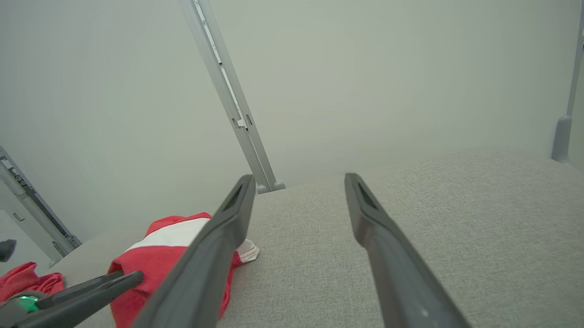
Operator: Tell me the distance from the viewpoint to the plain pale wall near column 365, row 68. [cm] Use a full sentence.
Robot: The camera sees the plain pale wall near column 365, row 68 at a depth of 65.0 cm.
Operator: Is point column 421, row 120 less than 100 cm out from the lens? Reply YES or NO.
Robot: YES
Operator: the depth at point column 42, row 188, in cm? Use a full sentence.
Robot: From the lens, point column 42, row 188 is about 95.2 cm away.
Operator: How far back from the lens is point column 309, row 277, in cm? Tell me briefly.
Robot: Point column 309, row 277 sits 26.5 cm from the camera.
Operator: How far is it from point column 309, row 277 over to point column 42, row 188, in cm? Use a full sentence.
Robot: The estimated distance from point column 42, row 188 to point column 309, row 277 is 132.6 cm.
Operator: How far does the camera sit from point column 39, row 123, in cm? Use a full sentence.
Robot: The z-distance from the camera to point column 39, row 123 is 82.0 cm.
